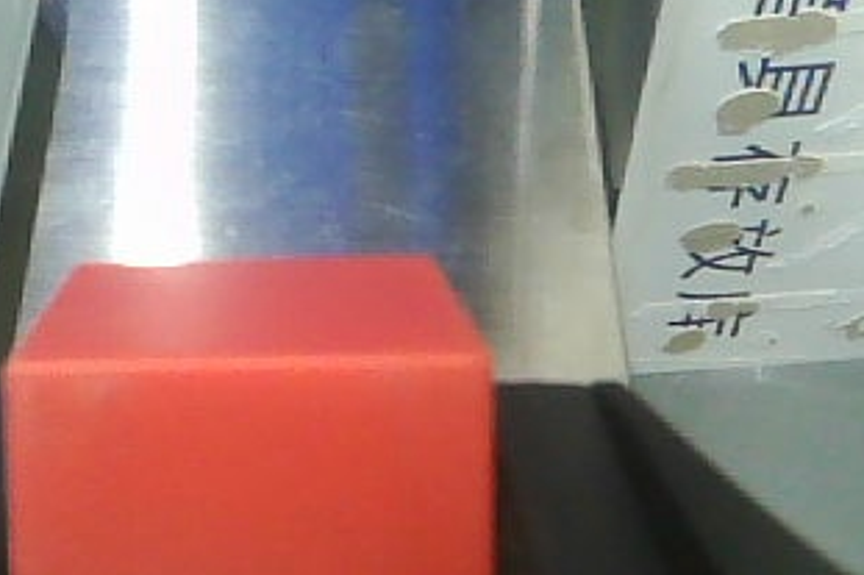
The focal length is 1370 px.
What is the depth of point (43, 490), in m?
0.091
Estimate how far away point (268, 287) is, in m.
0.110
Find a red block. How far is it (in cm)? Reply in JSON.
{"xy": [254, 440], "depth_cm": 9.1}
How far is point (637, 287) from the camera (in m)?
1.054
